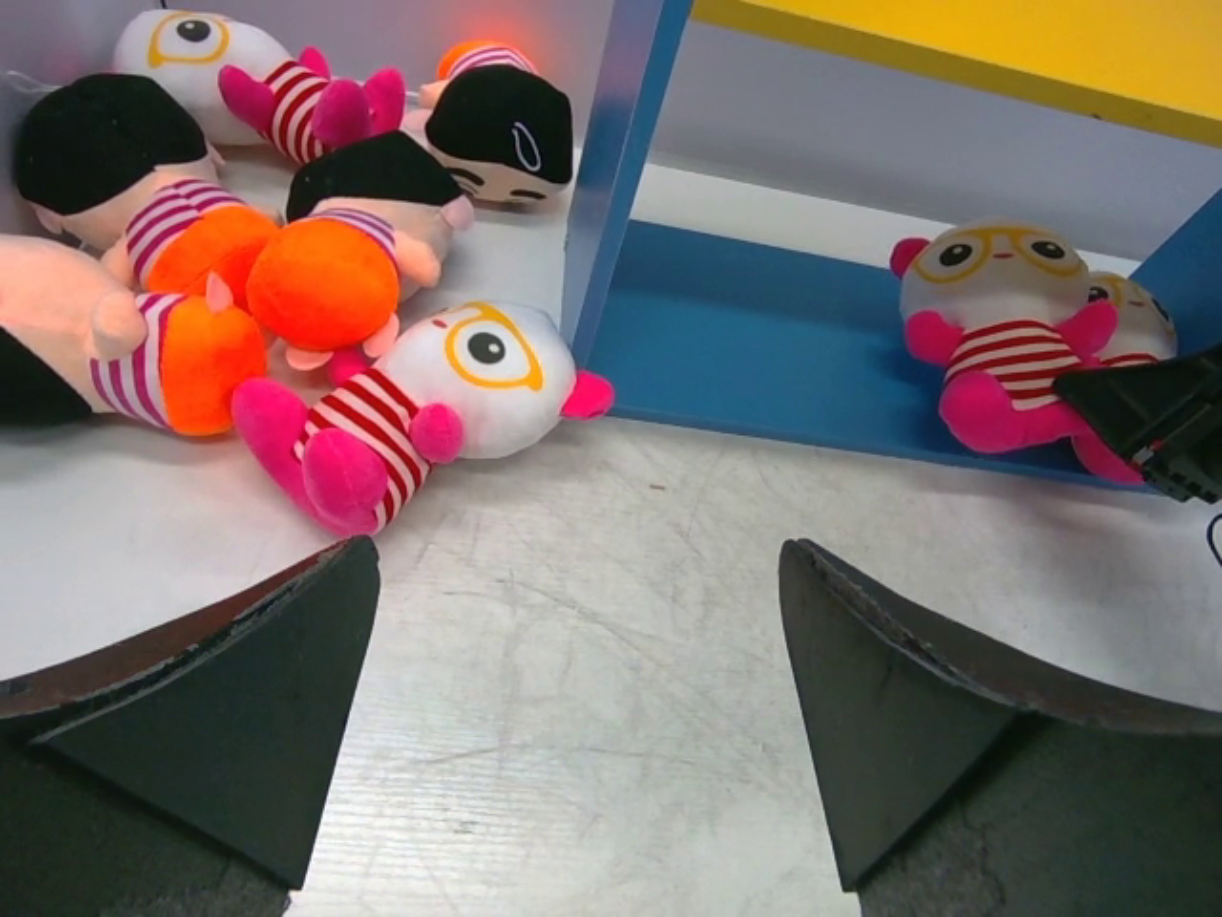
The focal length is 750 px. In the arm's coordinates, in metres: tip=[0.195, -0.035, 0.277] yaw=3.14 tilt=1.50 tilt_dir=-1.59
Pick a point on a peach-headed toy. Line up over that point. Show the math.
Peach-headed toy: at (90, 348)
Spot straight below the gripper: (478, 809)
Offset right in the picture ≈ -0.220 m
Offset up in the picture ≈ 0.187 m
Picture right, in the arm's axes = (cos(yaw), sin(yaw)) = (cos(3.14), sin(3.14)) = (-1.000, 0.002)
Picture up, in the arm's axes = (-sin(yaw), cos(yaw)) = (-0.002, -1.000)
Move = offset right · picture right + offset up · picture up = -0.220 · (-1.000, 0.002) + 0.187 · (-0.002, -1.000) = (0.220, -0.187) m
Target = tip + move = (0.195, -0.035) + (0.220, -0.187) = (0.415, -0.222) m
Length of the move = √(0.220² + (-0.187)²) = 0.289 m
Lined up before the move (within 0.02 m)? 0.289 ≥ 0.02, so no
